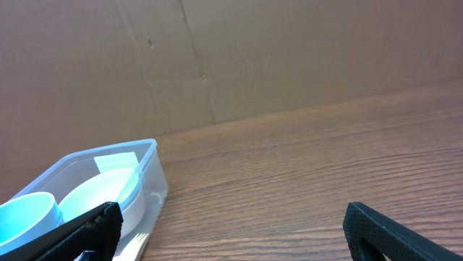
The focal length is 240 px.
**Question:** so is the blue cup near 34,204 left of the tool tip or what
A: No
B: Yes
**Answer:** B: Yes

**Question:** How deep is the blue cup near 34,204 relative to the fingertips, in the gripper's pointing direction?
A: 6.3 cm
B: 62.4 cm
C: 29.0 cm
D: 13.5 cm
**Answer:** D: 13.5 cm

